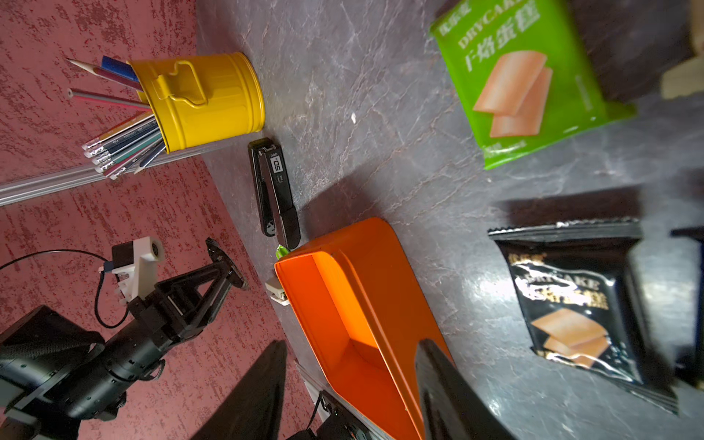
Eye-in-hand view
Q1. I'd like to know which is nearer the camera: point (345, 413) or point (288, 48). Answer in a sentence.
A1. Point (288, 48) sits closer.

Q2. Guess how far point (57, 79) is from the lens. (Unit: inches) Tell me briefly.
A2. 15.6 in, roughly.

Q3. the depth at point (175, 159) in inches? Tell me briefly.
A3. Roughly 29.4 in from the viewpoint.

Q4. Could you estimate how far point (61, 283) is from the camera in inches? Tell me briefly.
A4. Estimated at 23.4 in.

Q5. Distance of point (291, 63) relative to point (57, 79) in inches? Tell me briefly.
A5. Approximately 17.7 in.

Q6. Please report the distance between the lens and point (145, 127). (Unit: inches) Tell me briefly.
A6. Roughly 11.0 in.

